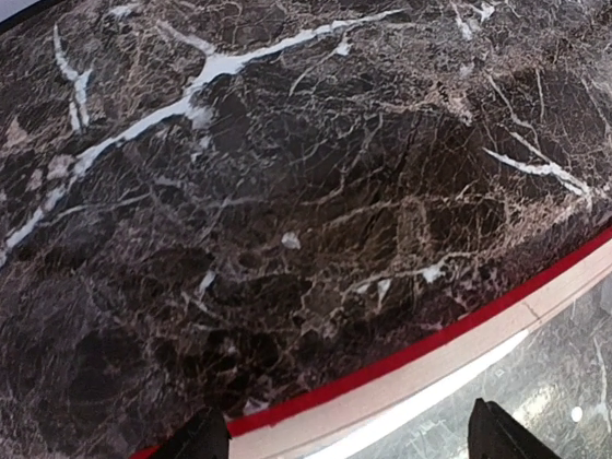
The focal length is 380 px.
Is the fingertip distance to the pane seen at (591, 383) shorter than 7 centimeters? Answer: No
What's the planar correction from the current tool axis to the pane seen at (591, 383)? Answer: 14.1 centimeters to the right, 6.2 centimeters down
